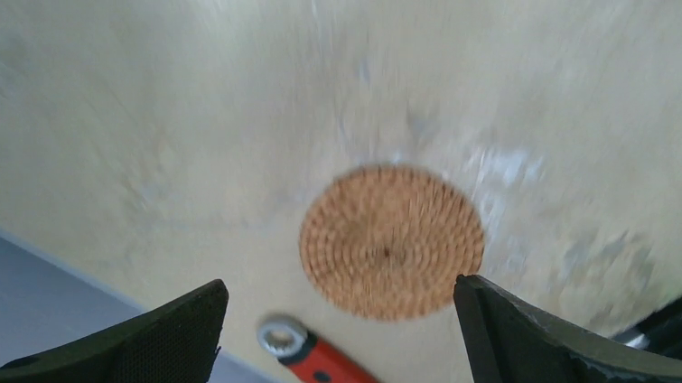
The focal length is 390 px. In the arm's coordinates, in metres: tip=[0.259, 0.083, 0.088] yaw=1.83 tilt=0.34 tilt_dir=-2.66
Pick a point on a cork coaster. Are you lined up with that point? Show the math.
Cork coaster: at (392, 237)
Going straight down, the gripper lands at: (363, 200)
Offset right in the picture ≈ 0.016 m
Offset up in the picture ≈ -0.024 m
Picture right, in the arm's axes = (cos(yaw), sin(yaw)) = (cos(1.83), sin(1.83)) = (-0.256, 0.967)
Picture up, in the arm's axes = (-sin(yaw), cos(yaw)) = (-0.967, -0.256)
Move = offset right × picture right + offset up × picture up = 0.016 × (-0.256, 0.967) + (-0.024) × (-0.967, -0.256) = (0.019, 0.022) m
New position = tip + move = (0.259, 0.083) + (0.019, 0.022) = (0.278, 0.105) m
Length of the move = √(0.019² + 0.022²) = 0.029 m
Lined up (within 0.02 m)? 0.029 ≥ 0.02, so no
